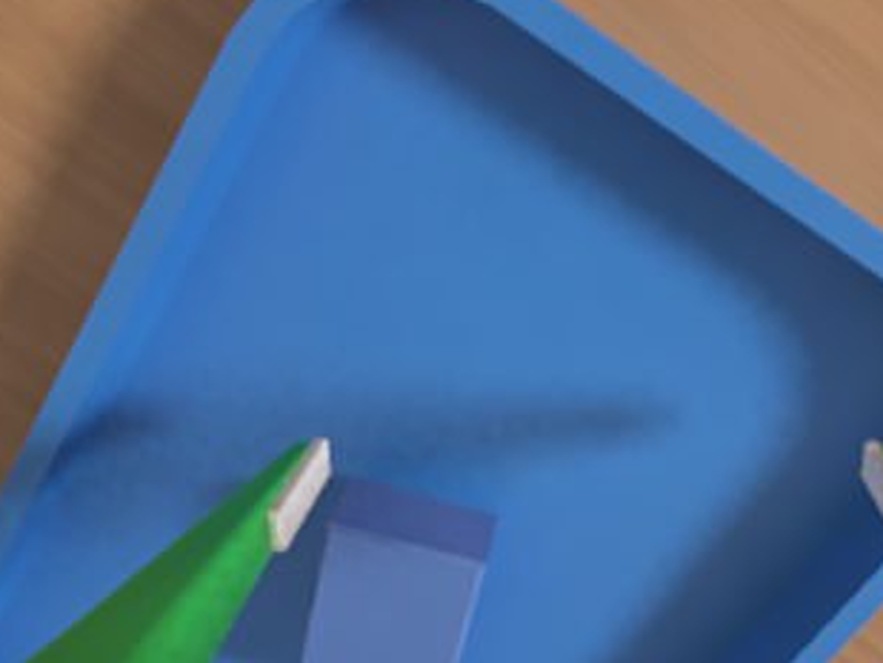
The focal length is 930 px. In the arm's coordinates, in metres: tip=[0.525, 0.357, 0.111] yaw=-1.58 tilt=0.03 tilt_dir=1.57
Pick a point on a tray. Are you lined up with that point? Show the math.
Tray: at (507, 375)
Where the gripper would land: (598, 398)
Error right in the image ≈ -0.014 m
Error up in the image ≈ 0.004 m
Image right, in the arm's axes = (cos(yaw), sin(yaw)) = (cos(-1.58), sin(-1.58)) = (-0.009, -1.000)
Image up, in the arm's axes = (-sin(yaw), cos(yaw)) = (1.000, -0.009)
Move = error right * image right + error up * image up = -0.014 * (-0.009, -1.000) + 0.004 * (1.000, -0.009) = (0.004, 0.014) m
New position = tip + move = (0.525, 0.357) + (0.004, 0.014) = (0.529, 0.371) m
Distance to move = sqrt(0.004^2 + 0.014^2) = 0.015 m
Lined up (within 0.02 m)? 0.015 < 0.02, so yes
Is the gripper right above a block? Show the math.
Block: at (392, 607)
Where the gripper would land: (598, 398)
Error right in the image ≈ -0.031 m
Error up in the image ≈ -0.028 m
Image right, in the arm's axes = (cos(yaw), sin(yaw)) = (cos(-1.58), sin(-1.58)) = (-0.009, -1.000)
Image up, in the arm's axes = (-sin(yaw), cos(yaw)) = (1.000, -0.009)
Move = error right * image right + error up * image up = -0.031 * (-0.009, -1.000) + (-0.028) * (1.000, -0.009) = (-0.028, 0.031) m
New position = tip + move = (0.525, 0.357) + (-0.028, 0.031) = (0.497, 0.388) m
Distance to move = sqrt((-0.028)^2 + 0.031^2) = 0.042 m
Lined up (within 0.02 m)? 0.042 >= 0.02, so no
